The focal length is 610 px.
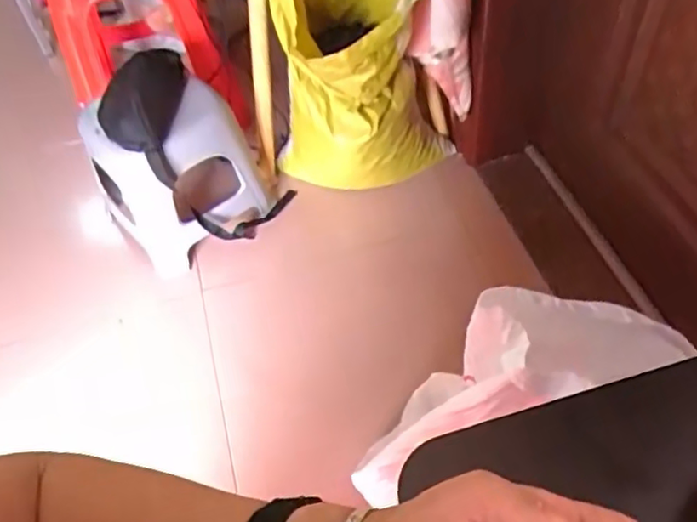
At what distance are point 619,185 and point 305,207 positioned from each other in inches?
27.83

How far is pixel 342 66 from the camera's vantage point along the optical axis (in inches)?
44.38

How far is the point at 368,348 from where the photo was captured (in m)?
1.29

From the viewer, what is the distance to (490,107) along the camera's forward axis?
1417 mm

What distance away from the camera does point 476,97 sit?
1370mm

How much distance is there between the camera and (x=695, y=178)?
1.03 meters

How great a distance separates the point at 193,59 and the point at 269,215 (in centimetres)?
46.2

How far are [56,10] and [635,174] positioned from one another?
4.283 feet

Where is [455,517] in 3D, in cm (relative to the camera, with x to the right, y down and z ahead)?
(4.3, 10.4, 24.7)

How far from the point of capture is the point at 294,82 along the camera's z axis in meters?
1.29

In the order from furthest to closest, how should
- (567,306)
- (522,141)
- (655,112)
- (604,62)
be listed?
1. (522,141)
2. (604,62)
3. (655,112)
4. (567,306)

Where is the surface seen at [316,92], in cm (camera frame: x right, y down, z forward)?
(-6.5, -34.7, 126.3)

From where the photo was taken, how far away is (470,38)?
1.23 m

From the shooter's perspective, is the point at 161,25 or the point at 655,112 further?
the point at 161,25

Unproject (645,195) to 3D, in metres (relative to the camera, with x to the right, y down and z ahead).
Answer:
(0.621, -0.138, 1.247)

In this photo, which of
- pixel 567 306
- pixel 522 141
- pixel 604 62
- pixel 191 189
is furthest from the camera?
pixel 522 141

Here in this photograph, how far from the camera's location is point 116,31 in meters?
1.74

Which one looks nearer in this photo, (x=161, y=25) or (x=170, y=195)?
(x=170, y=195)

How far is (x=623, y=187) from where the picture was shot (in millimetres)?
1292

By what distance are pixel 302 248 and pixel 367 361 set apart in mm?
296

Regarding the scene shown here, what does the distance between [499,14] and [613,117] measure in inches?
12.21

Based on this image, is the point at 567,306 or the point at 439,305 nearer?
the point at 567,306

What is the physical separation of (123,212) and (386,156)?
59.9 centimetres
